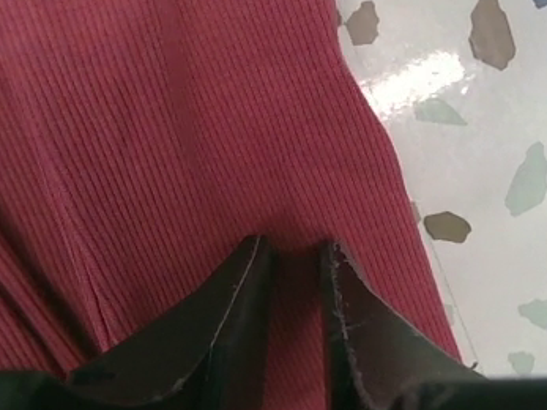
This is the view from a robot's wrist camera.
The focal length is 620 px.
- distance, fingertips to the red cloth at (82,79): 6.1 centimetres
